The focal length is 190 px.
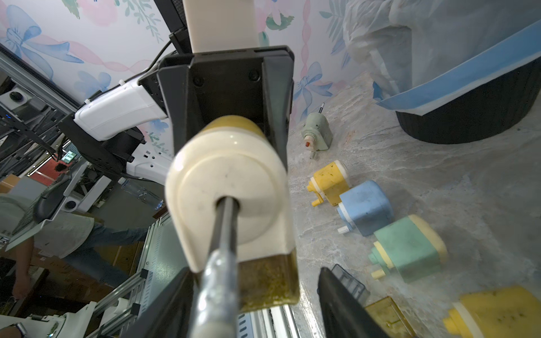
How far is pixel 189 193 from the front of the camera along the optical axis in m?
0.064

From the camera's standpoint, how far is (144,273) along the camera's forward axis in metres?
0.697

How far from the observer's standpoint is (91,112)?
0.292 m

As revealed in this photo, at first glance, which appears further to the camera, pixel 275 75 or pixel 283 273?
pixel 275 75

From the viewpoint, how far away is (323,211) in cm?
43.6

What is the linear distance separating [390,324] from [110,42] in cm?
82.4

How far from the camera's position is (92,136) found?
0.329 meters

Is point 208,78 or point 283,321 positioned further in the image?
point 283,321

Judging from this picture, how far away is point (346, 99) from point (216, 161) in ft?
2.157

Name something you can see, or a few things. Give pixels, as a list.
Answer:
- tray (349, 283)
- metal crank rod (224, 231)

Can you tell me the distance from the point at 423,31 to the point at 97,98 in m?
0.441

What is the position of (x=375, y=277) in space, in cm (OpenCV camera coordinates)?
(18.8, 16.2, 30.4)

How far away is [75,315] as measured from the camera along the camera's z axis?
2.287ft

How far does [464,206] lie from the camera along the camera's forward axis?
0.296 m

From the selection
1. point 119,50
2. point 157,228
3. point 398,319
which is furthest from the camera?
point 157,228

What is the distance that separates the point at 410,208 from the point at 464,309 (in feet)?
0.555

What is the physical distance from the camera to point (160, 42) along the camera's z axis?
0.527 meters

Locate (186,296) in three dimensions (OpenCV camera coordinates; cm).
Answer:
(-3.3, 5.4, 8.5)
